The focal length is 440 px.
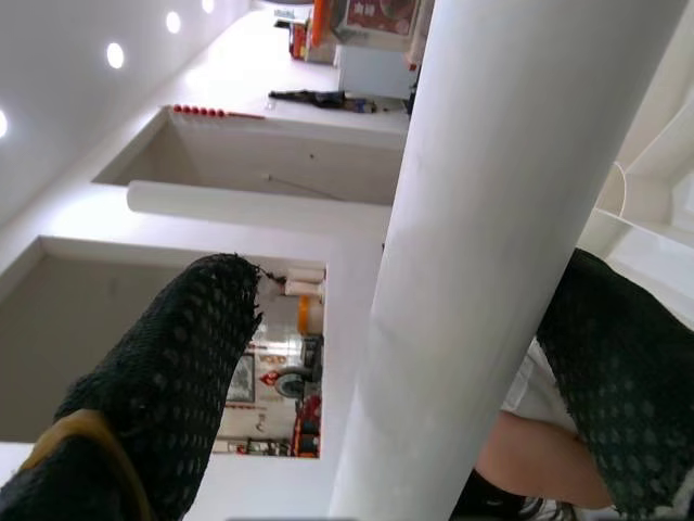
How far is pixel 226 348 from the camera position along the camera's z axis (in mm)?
80

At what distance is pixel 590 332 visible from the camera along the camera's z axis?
0.074 meters

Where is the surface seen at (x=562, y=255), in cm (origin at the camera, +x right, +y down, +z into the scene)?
(3.3, 0.0, 6.7)

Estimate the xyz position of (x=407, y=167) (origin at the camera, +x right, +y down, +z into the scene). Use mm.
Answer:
(10, -15, 74)

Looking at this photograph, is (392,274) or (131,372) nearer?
(131,372)

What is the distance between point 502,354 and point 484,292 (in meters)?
0.012

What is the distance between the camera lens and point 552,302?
3.30 inches

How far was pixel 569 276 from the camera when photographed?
0.081 m

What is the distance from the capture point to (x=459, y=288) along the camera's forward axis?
0.236ft

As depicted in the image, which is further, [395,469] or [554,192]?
[395,469]

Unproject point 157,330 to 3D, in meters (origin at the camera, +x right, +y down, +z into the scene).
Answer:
(-0.028, 0.011, 0.065)

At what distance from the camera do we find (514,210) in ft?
0.206

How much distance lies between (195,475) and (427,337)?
0.044m

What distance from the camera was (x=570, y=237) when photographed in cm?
6.6

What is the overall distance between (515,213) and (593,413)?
0.037 meters

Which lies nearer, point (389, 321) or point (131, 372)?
point (131, 372)

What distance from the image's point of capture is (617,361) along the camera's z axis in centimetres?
6.8

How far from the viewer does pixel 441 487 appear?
0.301 feet

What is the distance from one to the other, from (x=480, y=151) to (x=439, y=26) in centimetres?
1.9

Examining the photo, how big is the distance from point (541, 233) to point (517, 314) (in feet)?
0.047
